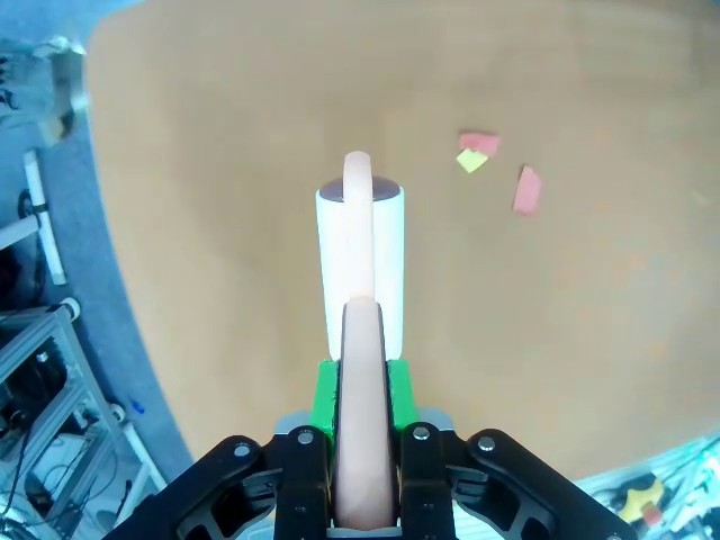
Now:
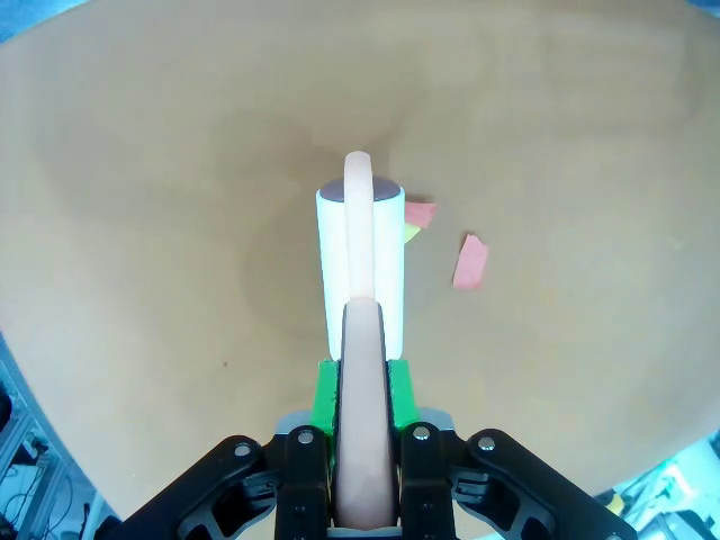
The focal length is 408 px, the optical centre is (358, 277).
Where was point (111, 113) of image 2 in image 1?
[249, 54]
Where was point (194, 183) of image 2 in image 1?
[313, 111]
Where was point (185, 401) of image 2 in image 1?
[278, 304]
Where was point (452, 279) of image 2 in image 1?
[513, 204]
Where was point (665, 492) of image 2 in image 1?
[703, 485]
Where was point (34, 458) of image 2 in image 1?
[83, 429]
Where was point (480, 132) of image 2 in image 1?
[532, 86]
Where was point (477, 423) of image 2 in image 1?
[532, 350]
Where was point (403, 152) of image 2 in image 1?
[474, 97]
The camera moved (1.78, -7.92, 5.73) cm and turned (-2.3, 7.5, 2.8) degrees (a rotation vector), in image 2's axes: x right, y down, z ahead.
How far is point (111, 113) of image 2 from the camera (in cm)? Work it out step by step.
Same point in image 1: (249, 54)
Lens distortion: too large to triangulate
Estimated depth: about 19.4 cm
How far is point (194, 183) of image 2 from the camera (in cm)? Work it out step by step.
Same point in image 1: (313, 111)
Lens distortion: too large to triangulate
Estimated depth: about 21.9 cm
